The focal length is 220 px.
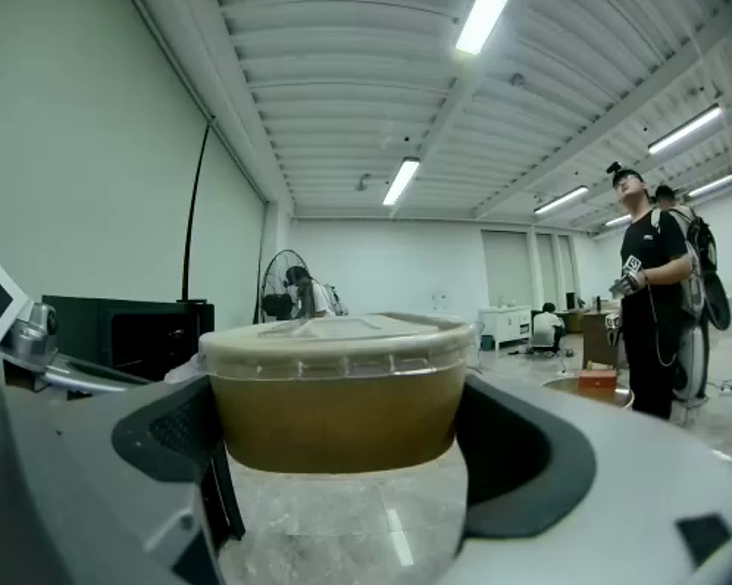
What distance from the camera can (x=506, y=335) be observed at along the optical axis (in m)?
3.969

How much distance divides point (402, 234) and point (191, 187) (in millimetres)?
3509

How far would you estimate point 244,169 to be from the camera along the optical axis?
208.8cm

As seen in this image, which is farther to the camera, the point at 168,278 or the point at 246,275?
the point at 246,275

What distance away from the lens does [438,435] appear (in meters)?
0.072

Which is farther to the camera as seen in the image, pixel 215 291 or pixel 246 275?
pixel 246 275

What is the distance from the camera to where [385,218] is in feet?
13.316

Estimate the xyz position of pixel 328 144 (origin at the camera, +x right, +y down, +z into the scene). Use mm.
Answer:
(-406, -1732, 2254)

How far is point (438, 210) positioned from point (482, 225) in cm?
104.0

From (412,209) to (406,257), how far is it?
93.6cm

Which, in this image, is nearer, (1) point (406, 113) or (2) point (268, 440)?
(2) point (268, 440)

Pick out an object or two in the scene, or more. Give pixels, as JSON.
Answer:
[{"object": "clear lid", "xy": [338, 331]}]

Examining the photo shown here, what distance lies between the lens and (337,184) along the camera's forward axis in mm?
3182

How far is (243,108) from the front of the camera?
55.23 inches

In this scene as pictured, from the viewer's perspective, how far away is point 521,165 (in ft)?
8.529

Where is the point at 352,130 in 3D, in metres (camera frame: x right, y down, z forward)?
(-0.111, -1.753, 2.046)

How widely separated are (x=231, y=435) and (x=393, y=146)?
2940 millimetres

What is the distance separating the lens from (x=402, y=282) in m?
4.066
